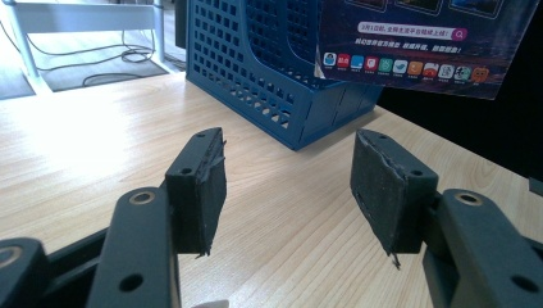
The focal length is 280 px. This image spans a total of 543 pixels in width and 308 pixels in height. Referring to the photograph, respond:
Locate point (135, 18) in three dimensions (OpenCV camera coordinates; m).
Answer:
(-0.820, -0.812, 1.657)

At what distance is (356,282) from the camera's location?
0.237m

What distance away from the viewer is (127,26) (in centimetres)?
165.9

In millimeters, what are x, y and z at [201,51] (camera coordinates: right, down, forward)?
(-111, -162, 441)

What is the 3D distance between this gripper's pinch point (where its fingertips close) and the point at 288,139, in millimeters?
267

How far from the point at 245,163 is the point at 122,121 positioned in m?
0.171

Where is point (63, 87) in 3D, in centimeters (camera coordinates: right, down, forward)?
(-112.8, -35.8, 149.3)

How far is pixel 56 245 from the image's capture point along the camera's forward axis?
0.214 metres

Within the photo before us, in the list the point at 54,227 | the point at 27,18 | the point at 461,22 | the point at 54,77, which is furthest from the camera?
the point at 54,77

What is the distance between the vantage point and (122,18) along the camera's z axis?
1.612 m

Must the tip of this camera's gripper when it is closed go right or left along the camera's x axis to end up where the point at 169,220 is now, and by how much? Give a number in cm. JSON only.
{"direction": "left", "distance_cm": 3.5}

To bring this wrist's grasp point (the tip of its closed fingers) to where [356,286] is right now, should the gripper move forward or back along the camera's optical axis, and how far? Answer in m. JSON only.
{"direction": "forward", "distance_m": 0.123}

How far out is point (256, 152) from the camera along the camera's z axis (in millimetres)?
360

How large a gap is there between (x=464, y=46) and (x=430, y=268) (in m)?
0.287

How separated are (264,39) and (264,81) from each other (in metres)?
0.206

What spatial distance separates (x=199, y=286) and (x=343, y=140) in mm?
297

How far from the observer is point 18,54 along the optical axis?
1.672 meters

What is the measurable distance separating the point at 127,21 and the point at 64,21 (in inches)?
12.38

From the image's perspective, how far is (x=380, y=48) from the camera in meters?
0.299

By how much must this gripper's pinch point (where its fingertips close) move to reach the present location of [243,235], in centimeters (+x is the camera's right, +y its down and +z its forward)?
(-3.5, 7.3, 14.3)

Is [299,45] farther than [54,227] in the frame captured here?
Yes

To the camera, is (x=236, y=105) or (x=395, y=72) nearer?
(x=395, y=72)

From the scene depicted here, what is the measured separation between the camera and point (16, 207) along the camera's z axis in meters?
0.233

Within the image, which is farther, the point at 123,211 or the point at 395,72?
the point at 395,72

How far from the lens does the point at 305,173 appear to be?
34.3 centimetres

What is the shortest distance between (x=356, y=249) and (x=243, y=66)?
0.274 metres

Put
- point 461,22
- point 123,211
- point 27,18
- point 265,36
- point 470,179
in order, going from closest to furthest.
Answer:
1. point 123,211
2. point 461,22
3. point 470,179
4. point 265,36
5. point 27,18
